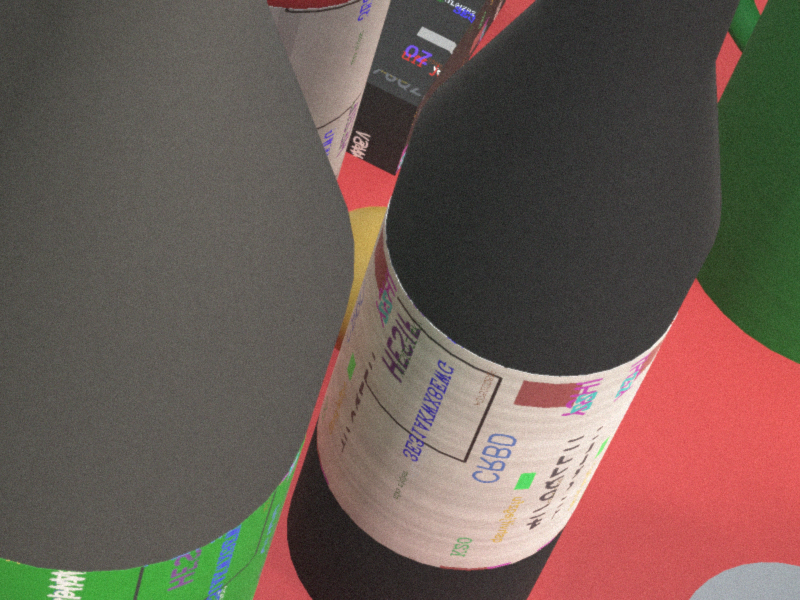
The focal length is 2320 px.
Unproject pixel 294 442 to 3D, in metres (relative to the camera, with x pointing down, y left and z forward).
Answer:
(0.022, 0.016, 0.358)

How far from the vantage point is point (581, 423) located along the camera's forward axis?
45.2 centimetres

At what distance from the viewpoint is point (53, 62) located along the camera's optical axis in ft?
0.966

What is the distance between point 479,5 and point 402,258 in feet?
0.606

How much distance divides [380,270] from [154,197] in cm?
14.9

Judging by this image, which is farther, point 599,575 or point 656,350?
point 599,575

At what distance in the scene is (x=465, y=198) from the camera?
413mm

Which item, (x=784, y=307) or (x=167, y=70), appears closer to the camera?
(x=167, y=70)

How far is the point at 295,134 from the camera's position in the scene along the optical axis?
318 mm

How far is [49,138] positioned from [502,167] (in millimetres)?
124

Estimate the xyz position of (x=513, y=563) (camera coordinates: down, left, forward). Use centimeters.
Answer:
(5.7, -2.4, 49.7)

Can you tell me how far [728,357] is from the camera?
59.3 centimetres

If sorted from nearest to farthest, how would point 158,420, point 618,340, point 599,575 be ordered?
point 158,420, point 618,340, point 599,575

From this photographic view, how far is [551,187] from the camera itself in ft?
1.321

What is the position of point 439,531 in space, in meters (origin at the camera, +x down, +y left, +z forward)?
(0.048, -0.008, 0.481)

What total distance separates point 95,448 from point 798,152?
0.274 meters

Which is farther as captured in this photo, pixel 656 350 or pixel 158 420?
pixel 656 350

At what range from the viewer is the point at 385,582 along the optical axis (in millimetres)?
502

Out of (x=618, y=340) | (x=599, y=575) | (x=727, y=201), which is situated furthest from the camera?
(x=727, y=201)

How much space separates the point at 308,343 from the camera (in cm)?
33.4

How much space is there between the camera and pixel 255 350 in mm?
324

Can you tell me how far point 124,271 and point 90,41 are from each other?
0.034 metres
